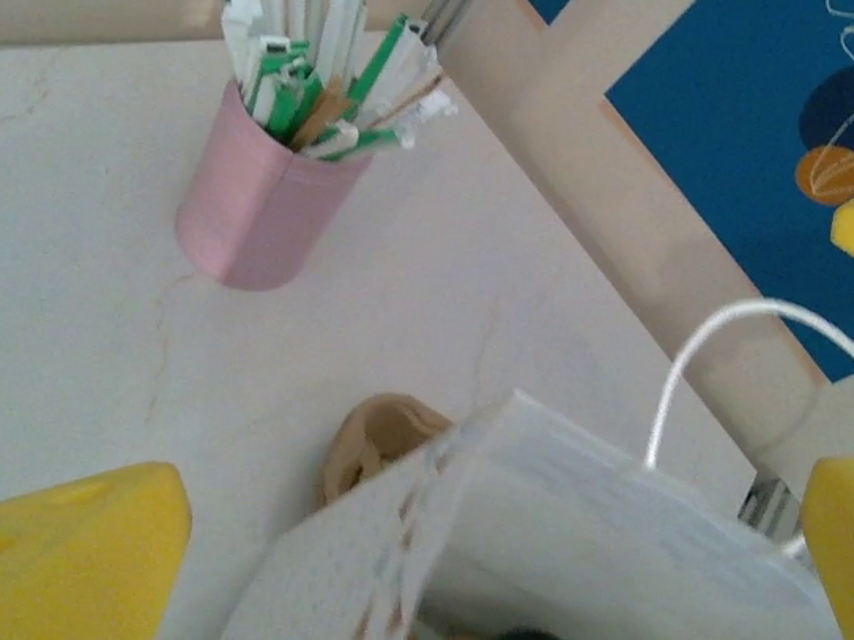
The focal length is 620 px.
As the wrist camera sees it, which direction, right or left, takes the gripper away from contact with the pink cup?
Right
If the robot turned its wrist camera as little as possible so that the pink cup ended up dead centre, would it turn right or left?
Left
